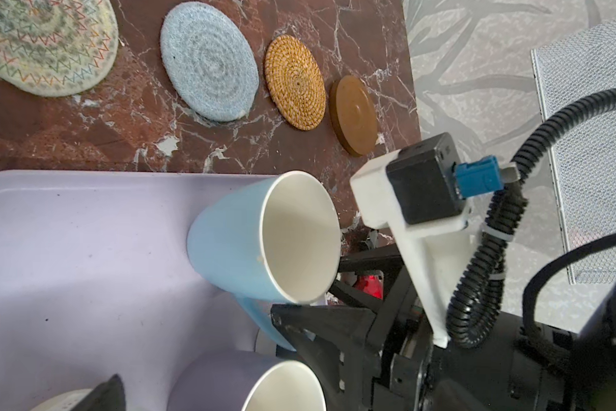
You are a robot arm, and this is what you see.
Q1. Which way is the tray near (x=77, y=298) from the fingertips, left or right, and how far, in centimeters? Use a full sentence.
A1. Measured sideways from the fingers, the position of the tray near (x=77, y=298) is 12.7 cm to the left.

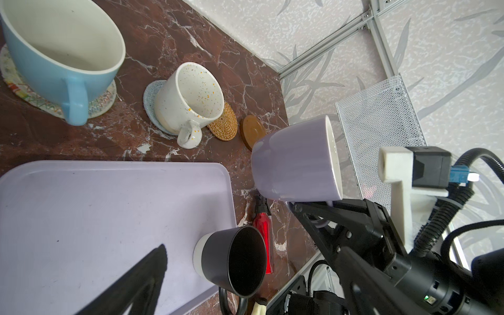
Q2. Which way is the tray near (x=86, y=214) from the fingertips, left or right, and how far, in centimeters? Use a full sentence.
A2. Measured sideways from the fingers, the position of the tray near (x=86, y=214) is 20.3 cm to the left.

